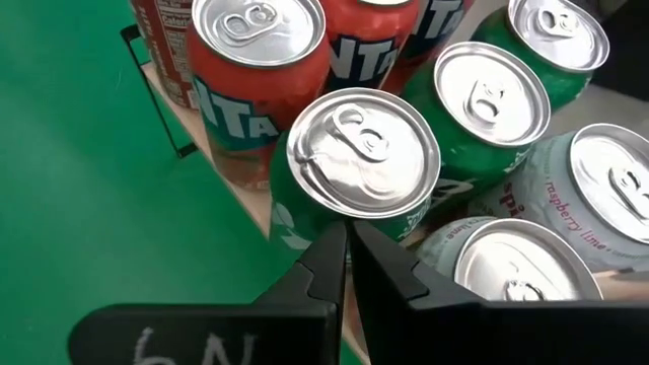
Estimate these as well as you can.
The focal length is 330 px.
sensor-to-orange-red can seen at (266, 71) distance ... 12.7 cm.
depth reading for point (526, 164) ... 14.8 cm.
viewer distance to point (287, 194) ... 11.6 cm.
